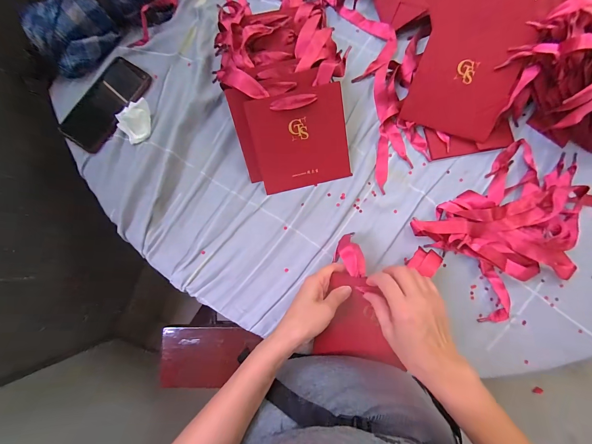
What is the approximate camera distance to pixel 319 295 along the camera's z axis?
324mm

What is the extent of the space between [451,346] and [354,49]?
0.48 m

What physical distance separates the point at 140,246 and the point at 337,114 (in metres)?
0.37

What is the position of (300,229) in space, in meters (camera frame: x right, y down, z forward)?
(0.007, 0.012, 0.416)

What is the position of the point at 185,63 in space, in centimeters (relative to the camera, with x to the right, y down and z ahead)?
(-19.3, -27.6, 45.5)

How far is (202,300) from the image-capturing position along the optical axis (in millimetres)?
406

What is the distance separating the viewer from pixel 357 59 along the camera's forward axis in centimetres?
46.1

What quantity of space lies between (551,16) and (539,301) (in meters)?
0.41

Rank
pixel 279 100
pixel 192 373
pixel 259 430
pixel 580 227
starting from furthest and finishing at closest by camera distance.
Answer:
pixel 192 373 → pixel 580 227 → pixel 279 100 → pixel 259 430

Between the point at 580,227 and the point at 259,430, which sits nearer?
the point at 259,430

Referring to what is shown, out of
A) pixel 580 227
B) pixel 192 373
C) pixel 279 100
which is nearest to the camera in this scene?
pixel 279 100

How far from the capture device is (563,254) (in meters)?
0.39

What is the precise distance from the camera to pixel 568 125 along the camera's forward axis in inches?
15.00

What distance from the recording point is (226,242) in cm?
41.4

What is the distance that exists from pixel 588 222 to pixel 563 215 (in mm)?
41

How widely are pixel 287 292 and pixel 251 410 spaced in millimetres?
154

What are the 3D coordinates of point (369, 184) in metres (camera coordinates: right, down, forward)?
(0.118, -0.061, 0.423)

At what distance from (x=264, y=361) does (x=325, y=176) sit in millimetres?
277

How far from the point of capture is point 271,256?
1.353 feet

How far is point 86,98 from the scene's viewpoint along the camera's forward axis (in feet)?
1.34

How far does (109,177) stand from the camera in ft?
1.39

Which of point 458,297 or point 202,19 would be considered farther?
point 202,19

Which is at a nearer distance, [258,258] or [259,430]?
[259,430]
